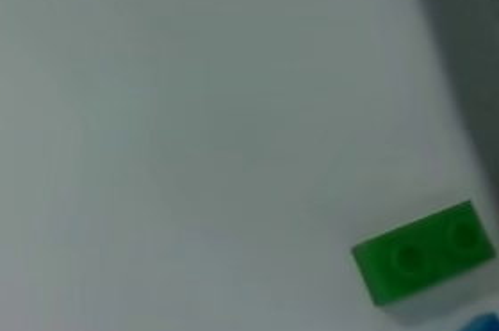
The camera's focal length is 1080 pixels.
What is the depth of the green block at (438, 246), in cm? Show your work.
Real span ≈ 3.2 cm
Endpoints: (364, 277), (481, 229)
Apparent span = sqrt((481 - 364)^2 + (277 - 229)^2) = 126 px
Depth = focal length * real span / apparent span = 1080 * 3.2 / 126 = 27.4 cm
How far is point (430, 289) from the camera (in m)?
0.276
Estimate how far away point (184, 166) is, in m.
0.273
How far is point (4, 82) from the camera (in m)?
0.270
